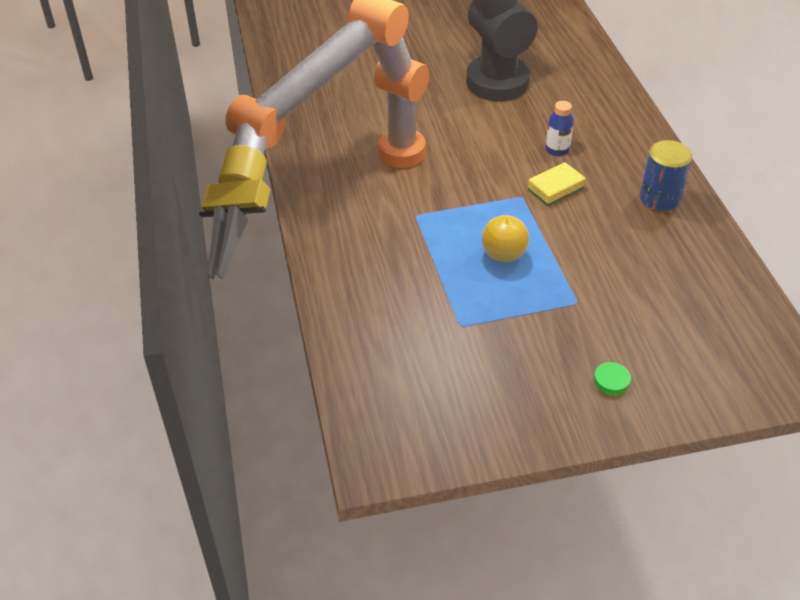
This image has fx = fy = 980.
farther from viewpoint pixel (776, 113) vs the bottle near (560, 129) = Pixel (776, 113).
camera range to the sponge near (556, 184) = 1.78 m.
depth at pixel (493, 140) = 1.92 m.
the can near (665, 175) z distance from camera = 1.71 m.
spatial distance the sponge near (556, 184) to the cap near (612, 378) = 0.44 m.
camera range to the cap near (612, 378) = 1.49 m.
